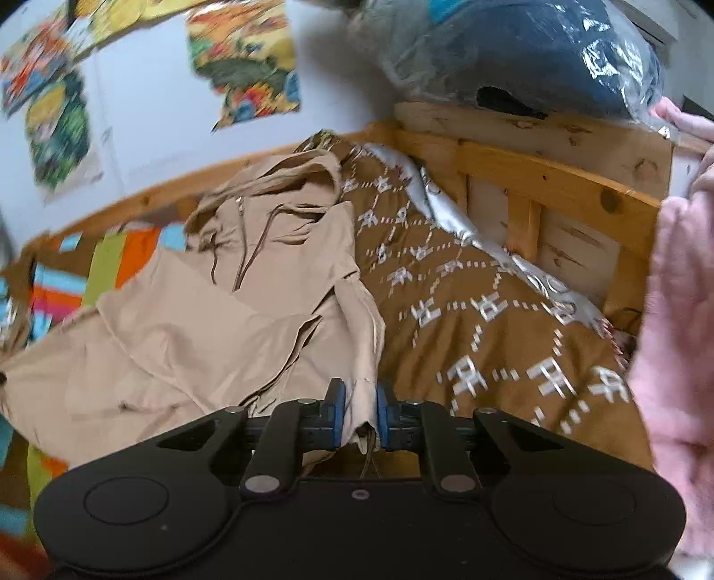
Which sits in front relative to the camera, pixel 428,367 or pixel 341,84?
Pixel 428,367.
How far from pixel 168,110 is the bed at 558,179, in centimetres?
Around 87.4 cm.
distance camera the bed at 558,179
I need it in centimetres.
Around 30.6 cm.
